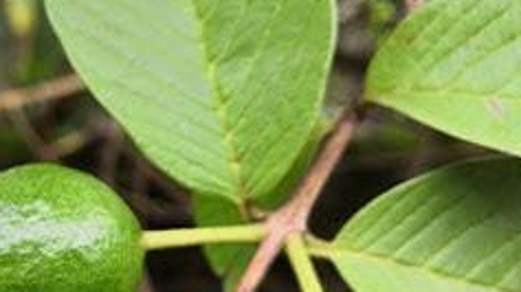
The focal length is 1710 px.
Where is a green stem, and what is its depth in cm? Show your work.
Location: (203, 236)
Edges: (141, 240), (264, 229)
Apparent span = sqrt((264 - 141)**2 + (240 - 229)**2) = 123 px
Actual span ~ 2.0 cm
Depth = focal length * actual span / apparent span = 1710 * 2.0 / 123 = 27.8 cm
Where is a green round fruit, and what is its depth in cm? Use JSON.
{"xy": [45, 260], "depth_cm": 25.0}
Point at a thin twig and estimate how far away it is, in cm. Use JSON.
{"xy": [289, 222], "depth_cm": 28.1}
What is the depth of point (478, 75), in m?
0.27
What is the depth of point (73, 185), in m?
0.26
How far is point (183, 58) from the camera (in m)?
0.28
